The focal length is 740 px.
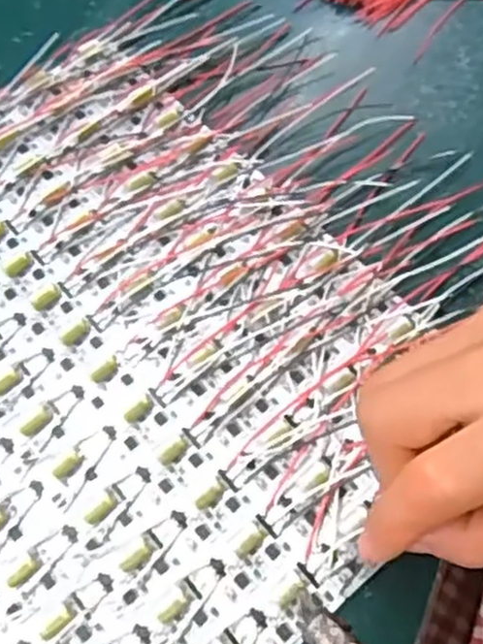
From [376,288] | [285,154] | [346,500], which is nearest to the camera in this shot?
[346,500]

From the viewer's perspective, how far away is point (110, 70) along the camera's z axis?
1.270 ft

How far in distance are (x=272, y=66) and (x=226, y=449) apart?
0.689 feet

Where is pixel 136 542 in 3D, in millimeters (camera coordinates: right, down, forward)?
(-39, 81, 278)

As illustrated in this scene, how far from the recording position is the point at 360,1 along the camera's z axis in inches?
16.17

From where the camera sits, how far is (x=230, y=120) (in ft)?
1.21

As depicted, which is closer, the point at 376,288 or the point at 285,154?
the point at 376,288

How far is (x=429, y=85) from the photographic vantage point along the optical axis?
38.7 centimetres

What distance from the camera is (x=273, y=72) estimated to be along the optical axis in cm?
38.9

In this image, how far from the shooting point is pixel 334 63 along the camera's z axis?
392 millimetres

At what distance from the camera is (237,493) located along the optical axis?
0.29m

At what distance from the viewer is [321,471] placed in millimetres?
289

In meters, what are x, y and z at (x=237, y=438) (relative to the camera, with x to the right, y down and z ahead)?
(-0.002, 0.046, 0.300)

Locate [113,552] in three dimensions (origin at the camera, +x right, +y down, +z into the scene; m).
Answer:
(-0.048, 0.085, 0.279)

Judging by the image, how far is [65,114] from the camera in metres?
0.37

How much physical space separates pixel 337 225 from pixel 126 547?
166 mm

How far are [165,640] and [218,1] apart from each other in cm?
32.8

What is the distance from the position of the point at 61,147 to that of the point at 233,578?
21.7 cm

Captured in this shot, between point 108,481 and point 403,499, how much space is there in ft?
0.38

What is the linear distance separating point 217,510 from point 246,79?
0.731 ft

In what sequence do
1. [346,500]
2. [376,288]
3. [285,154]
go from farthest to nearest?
1. [285,154]
2. [376,288]
3. [346,500]

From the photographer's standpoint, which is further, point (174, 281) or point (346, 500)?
point (174, 281)
